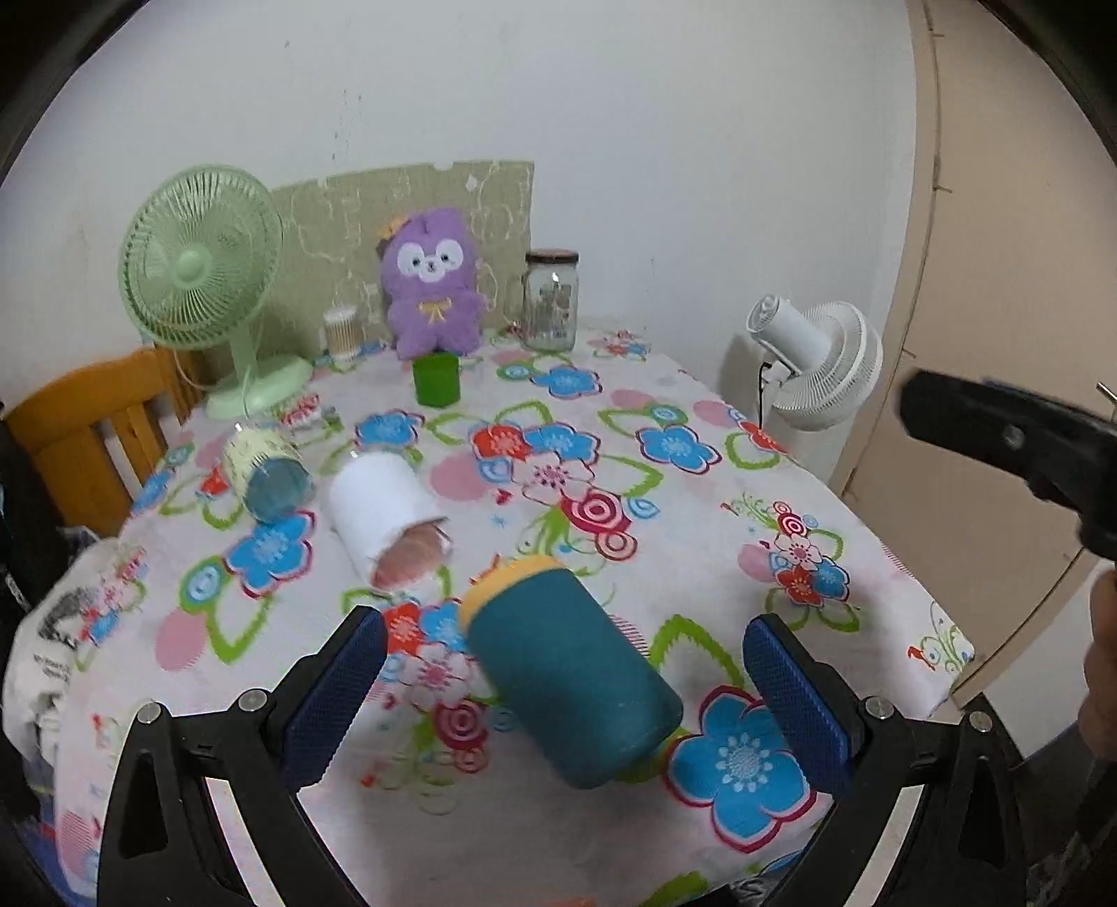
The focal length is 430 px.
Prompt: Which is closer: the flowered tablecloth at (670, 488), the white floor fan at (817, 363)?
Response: flowered tablecloth

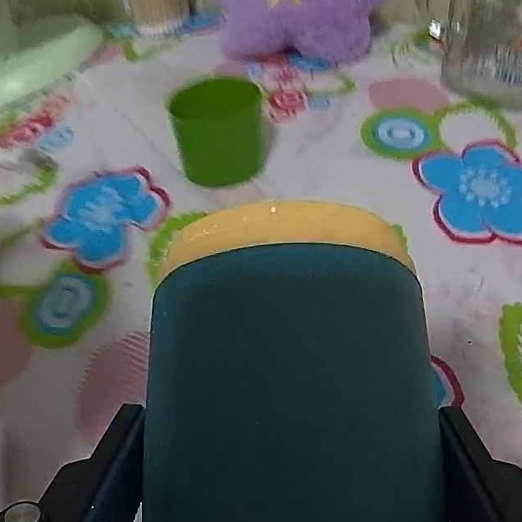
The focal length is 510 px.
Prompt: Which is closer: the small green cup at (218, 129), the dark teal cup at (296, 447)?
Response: dark teal cup

